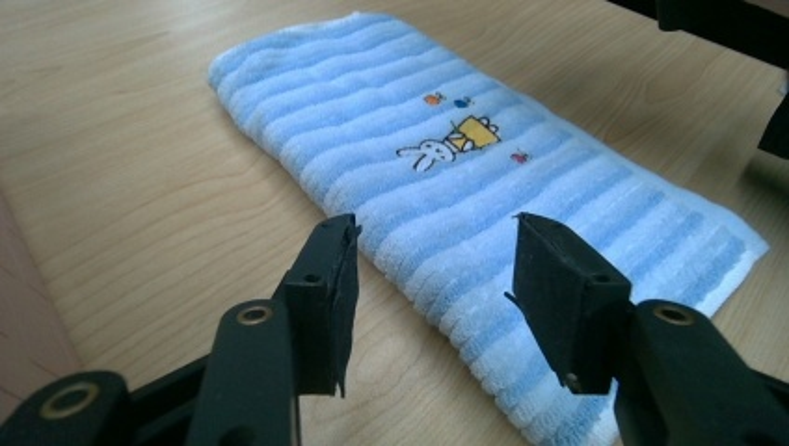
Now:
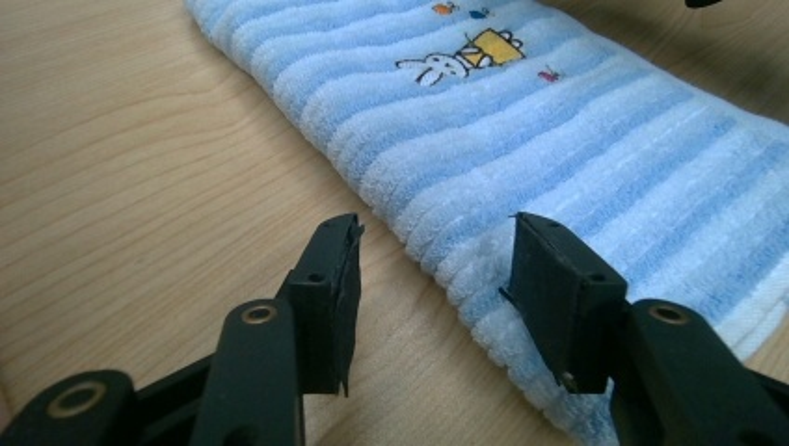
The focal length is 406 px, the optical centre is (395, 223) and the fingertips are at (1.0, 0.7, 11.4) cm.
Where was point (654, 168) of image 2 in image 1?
[601, 236]
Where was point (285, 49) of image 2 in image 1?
[308, 144]
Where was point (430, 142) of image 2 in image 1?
[427, 221]
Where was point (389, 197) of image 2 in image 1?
[399, 267]
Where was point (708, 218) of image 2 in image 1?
[642, 276]
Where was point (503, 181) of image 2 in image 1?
[485, 250]
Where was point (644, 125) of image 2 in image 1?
[593, 201]
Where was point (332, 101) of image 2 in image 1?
[349, 189]
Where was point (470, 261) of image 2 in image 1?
[463, 316]
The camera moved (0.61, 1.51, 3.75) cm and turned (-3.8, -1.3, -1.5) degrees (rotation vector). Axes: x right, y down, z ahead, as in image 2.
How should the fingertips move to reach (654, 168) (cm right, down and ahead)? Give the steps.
Match in image 1: (601, 236)
Lens distortion: small
Corrected for the turn = (601, 236) rotated by (3.8, 1.3, 1.5) degrees = (613, 215)
Parallax in y = 215 - 168 = 47 px
Pixels from centre = 215 - 223 = -8 px
Depth = (focal length × move down - pixels from centre × move ahead) / parallax = (406 × 1.51 - (-8) × 3.75) / 47 = (613.06 - (-30)) / 47 = 643.06 / 47 = 13.7 cm
Right of the camera = (x - centre x) × depth / focal length = (654 - 395) × 13.7 / 406 = 8.7 cm
Down from the camera = (y - centre y) × depth / focal length = (168 - 223) × 13.7 / 406 = -1.9 cm
Offset = (right, down, depth) - fingertips = (8.7, -1.9, 13.7) - (1.0, 0.7, 11.4) = (7.7, -2.6, 2.3) cm
Is that point where the fingertips would close? no
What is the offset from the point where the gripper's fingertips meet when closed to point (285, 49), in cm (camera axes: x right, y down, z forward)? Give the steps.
Match in image 1: (308, 144)
Lens distortion: small
Corrected for the turn = (308, 144) rotated by (3.8, 1.3, 1.5) degrees = (319, 114)
Parallax in y = 114 - 49 = 65 px
Pixels from centre = 114 - 223 = -109 px
Depth = (focal length × move down - pixels from centre × move ahead) / parallax = (406 × 1.51 - (-109) × 3.75) / 65 = (613.06 - (-408.75)) / 65 = 1021.81 / 65 = 15.7 cm
Right of the camera = (x - centre x) × depth / focal length = (285 - 395) × 15.7 / 406 = -4.3 cm
Down from the camera = (y - centre y) × depth / focal length = (49 - 223) × 15.7 / 406 = -6.7 cm
Offset = (right, down, depth) - fingertips = (-4.3, -6.7, 15.7) - (1.0, 0.7, 11.4) = (-5.3, -7.4, 4.3) cm
Is that point where the fingertips would close? no
